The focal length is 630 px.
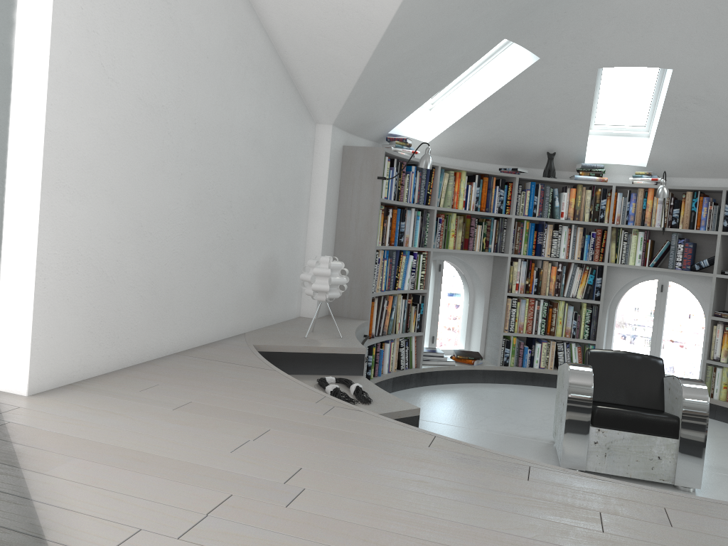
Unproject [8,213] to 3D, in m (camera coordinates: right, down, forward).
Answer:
(-1.34, -0.15, 2.37)

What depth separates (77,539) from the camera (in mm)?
1403

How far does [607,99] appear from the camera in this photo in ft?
60.0

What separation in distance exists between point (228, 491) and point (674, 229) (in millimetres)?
5322

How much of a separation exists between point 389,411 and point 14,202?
1918 mm

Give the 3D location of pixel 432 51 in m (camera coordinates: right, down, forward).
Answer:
(0.47, -1.38, 4.29)

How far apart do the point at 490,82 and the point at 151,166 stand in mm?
3425

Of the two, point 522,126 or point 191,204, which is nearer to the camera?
point 191,204

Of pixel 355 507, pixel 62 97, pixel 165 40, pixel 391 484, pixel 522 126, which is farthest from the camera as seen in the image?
pixel 522 126

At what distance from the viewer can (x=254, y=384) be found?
111 inches

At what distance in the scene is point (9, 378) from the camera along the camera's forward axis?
2.38m

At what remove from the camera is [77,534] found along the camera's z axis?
1.42 m

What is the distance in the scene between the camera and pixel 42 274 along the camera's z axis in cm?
237

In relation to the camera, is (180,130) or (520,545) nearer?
(520,545)

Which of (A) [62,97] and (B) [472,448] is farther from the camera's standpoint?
(A) [62,97]

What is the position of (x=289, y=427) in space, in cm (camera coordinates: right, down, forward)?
(-27, 63, 227)

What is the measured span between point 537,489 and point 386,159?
11.4 ft

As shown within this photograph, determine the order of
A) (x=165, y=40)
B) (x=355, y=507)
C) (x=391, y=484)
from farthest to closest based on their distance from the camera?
(x=165, y=40), (x=391, y=484), (x=355, y=507)

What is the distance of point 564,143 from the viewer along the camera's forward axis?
6.11 metres

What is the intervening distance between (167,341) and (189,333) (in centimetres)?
20

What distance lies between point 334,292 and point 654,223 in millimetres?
3564

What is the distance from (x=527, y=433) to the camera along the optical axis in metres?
4.71

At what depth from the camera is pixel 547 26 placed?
15.7ft
